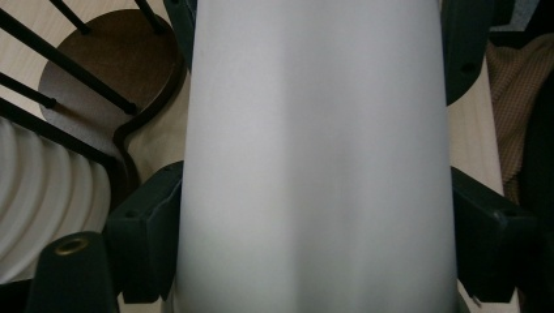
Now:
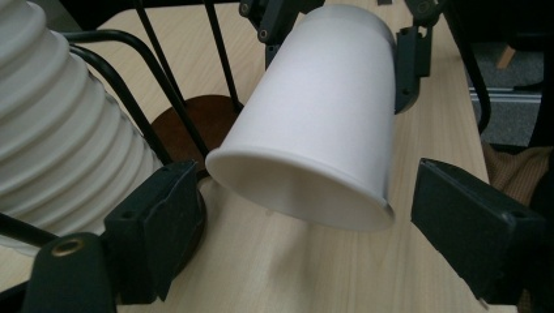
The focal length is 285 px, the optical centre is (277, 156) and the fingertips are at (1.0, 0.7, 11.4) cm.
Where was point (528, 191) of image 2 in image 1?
[529, 96]
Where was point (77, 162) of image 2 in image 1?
out of view
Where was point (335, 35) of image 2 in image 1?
out of view
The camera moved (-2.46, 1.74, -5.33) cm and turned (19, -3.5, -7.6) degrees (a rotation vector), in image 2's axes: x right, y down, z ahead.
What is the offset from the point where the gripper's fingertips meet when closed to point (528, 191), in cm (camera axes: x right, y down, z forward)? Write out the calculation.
Same point in image 1: (529, 96)
Lens distortion: small
With the camera's turn undone = (529, 96) rotated by (-19, 3.5, 7.6) degrees = (563, 228)
Disparity in y = 228 - 191 = 37 px
Pixels from centre = 228 - 156 = 72 px
Depth = (focal length * move down - pixels from centre * move ahead) / disparity = (285 * 1.74 - 72 * (-5.33)) / 37 = (495.9 - (-383.76)) / 37 = 879.66 / 37 = 23.8 cm
Right of the camera: about 21.3 cm
Down from the camera: about 2.9 cm
Offset = (right, down, depth) - fingertips = (21.3, 2.9, 23.8) - (1.0, 0.7, 11.4) = (20.3, 2.2, 12.4) cm
Would closing now pinch that exact spot? no
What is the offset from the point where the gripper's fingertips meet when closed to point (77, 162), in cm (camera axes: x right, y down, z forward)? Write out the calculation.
Same point in image 1: out of view, so can't triangulate
Depth by eye: about 12.4 cm
Right of the camera = (x - centre x) * depth / focal length = (77 - 277) * 12.4 / 285 = -8.7 cm
Down from the camera = (y - centre y) * depth / focal length = (162 - 156) * 12.4 / 285 = 0.3 cm
Offset = (right, down, depth) - fingertips = (-8.7, 0.3, 12.4) - (1.0, 0.7, 11.4) = (-9.7, -0.4, 1.0) cm
Would closing now pinch that exact spot? no
